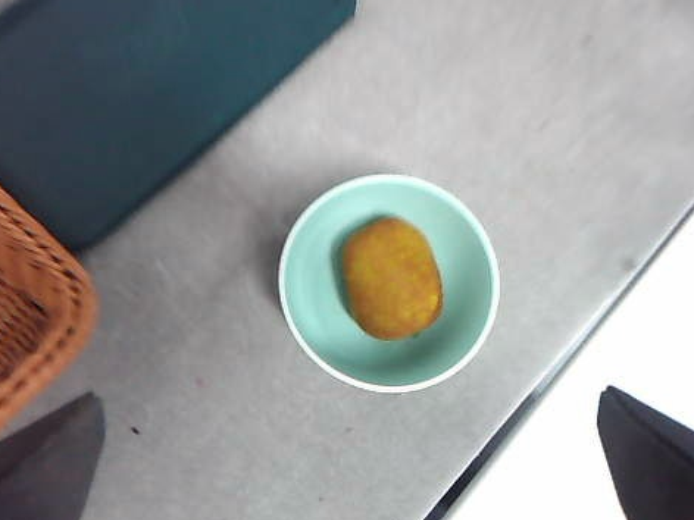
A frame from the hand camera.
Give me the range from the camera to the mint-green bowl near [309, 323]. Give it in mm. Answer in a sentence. The range from the camera to the mint-green bowl near [309, 323] is 395 millimetres.
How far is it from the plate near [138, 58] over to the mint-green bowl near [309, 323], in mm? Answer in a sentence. Measured in 3D, the distance from the plate near [138, 58] to the mint-green bowl near [309, 323] is 211 millimetres.
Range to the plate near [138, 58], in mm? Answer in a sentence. Seen from the camera, the plate near [138, 58] lies at a depth of 441 millimetres.
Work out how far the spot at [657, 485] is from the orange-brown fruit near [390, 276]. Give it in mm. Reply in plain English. Straight-line distance, the spot at [657, 485] to the orange-brown fruit near [390, 276]: 274 millimetres.
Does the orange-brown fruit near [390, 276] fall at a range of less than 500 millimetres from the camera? Yes
